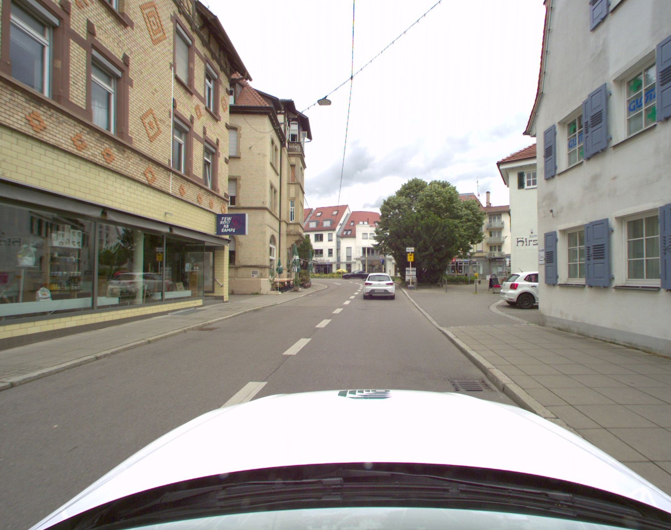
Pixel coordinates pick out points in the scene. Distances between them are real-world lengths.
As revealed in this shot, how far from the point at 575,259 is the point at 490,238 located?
49.7 m

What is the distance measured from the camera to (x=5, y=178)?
5994 millimetres

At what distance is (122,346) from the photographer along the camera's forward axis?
6504mm

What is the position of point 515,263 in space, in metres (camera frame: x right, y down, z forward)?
(11.09, -0.11, 18.75)

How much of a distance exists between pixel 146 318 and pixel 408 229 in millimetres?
19324

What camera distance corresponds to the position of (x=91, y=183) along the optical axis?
808 cm

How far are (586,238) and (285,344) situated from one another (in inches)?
268

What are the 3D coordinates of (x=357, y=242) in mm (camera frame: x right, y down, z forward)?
(4780, -4383, 64390)

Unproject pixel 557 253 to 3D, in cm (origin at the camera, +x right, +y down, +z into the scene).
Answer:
(557, -30, 757)

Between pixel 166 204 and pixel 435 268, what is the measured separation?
19.2 meters

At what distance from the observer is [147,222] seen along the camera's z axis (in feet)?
31.8

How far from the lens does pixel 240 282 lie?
828 inches

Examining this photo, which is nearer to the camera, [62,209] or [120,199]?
[62,209]

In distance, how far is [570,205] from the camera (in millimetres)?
7072

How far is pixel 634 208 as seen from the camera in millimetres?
5364

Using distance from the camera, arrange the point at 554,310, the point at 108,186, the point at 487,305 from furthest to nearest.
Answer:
the point at 487,305 > the point at 108,186 > the point at 554,310

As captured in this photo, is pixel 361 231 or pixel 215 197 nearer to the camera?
pixel 215 197

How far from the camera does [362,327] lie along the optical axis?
868 cm

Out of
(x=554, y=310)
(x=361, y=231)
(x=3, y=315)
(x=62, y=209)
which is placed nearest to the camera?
(x=3, y=315)

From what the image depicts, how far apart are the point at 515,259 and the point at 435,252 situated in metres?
6.91

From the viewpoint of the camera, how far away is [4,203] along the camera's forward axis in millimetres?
6505

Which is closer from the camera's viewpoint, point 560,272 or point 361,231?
point 560,272

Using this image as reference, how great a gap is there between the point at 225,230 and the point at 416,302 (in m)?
9.31
